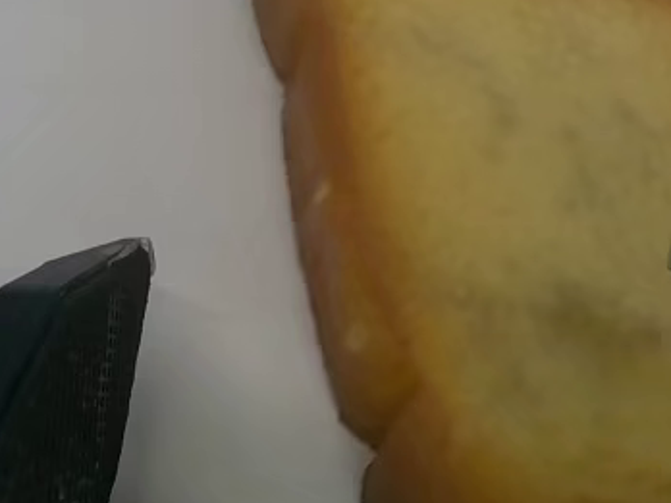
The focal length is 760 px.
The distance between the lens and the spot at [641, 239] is 130 mm.
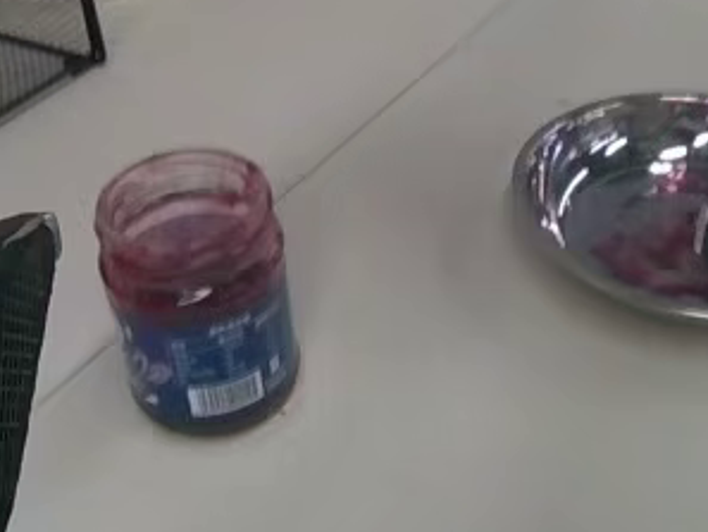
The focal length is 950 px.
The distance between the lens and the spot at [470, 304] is 354 mm.
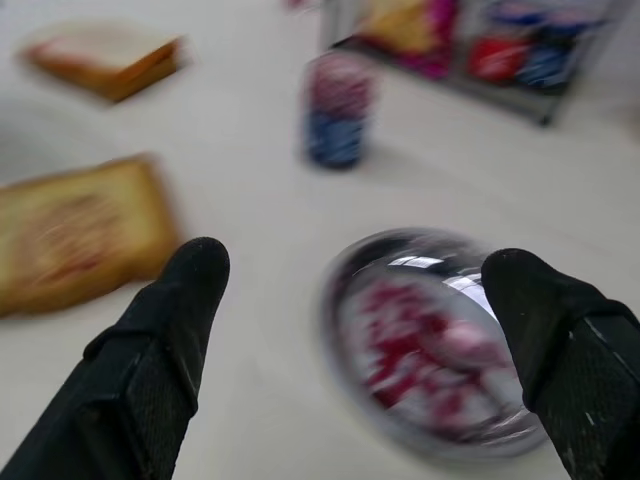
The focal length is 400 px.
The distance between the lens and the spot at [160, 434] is 65 mm.
